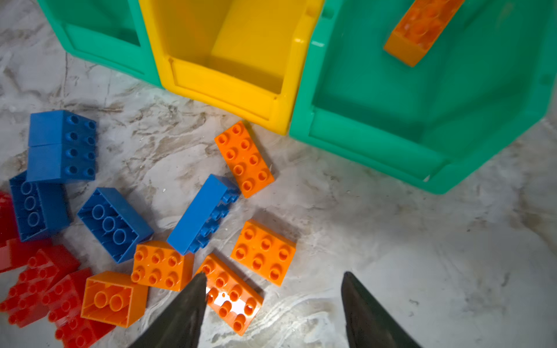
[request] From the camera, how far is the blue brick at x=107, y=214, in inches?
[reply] 7.4 inches
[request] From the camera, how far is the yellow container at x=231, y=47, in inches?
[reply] 8.0 inches
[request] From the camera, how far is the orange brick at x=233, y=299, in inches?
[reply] 6.7 inches
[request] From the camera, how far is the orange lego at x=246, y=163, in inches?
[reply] 7.2 inches
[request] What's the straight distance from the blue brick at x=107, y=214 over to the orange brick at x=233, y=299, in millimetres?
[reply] 142 millimetres
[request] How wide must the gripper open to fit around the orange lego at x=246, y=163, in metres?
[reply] 0.032 metres
